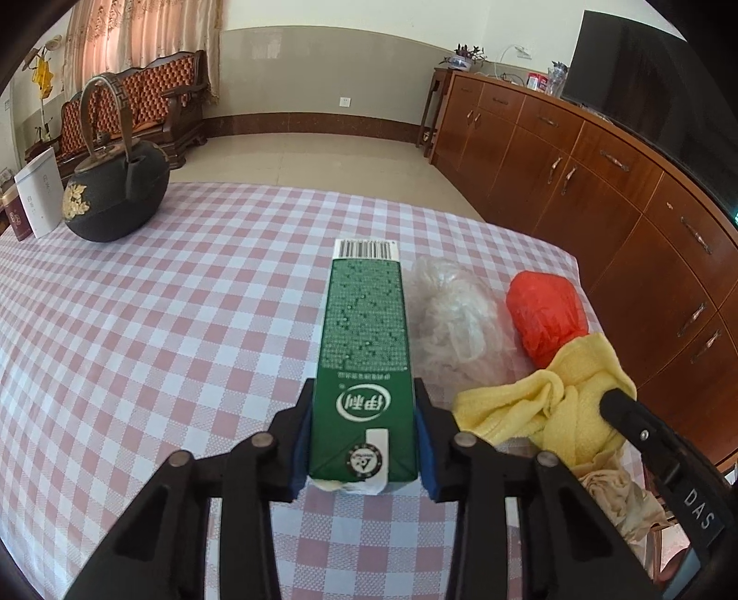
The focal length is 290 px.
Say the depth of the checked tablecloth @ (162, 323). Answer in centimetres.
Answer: 16.4 cm
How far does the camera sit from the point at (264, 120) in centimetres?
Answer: 187.4 cm
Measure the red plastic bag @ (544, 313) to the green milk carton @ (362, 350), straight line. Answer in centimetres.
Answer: 12.7 cm
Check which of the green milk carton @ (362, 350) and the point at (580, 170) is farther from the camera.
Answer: the point at (580, 170)
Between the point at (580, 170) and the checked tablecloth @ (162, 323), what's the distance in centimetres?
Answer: 119.2 cm
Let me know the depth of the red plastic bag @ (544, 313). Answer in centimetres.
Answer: 15.8 cm
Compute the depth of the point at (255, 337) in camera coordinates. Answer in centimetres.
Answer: 17.2 cm
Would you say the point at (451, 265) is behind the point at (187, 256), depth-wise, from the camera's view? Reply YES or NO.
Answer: NO
